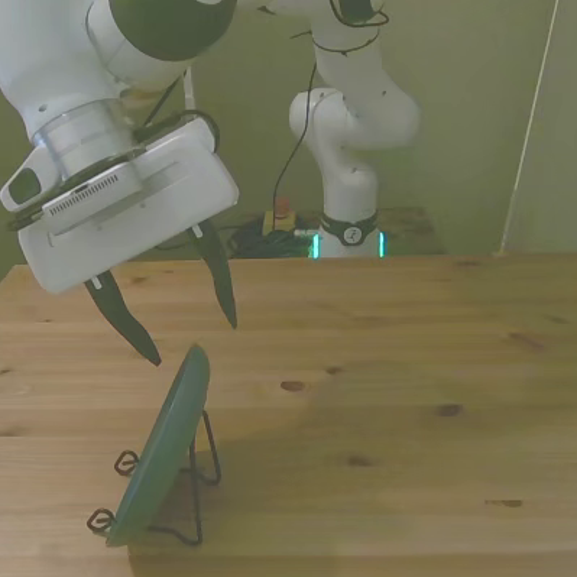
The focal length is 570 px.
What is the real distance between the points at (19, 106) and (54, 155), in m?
0.053
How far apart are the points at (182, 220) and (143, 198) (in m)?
0.038
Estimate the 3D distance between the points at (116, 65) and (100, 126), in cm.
7.3
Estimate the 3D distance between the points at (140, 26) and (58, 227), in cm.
18.4
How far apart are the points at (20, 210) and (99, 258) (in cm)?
7.8
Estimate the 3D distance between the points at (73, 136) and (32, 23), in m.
0.091
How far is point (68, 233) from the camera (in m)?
0.504
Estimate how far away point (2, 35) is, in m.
0.448
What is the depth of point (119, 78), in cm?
51.3
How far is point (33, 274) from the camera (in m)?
0.512
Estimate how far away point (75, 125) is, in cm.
45.9
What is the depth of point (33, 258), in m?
0.508
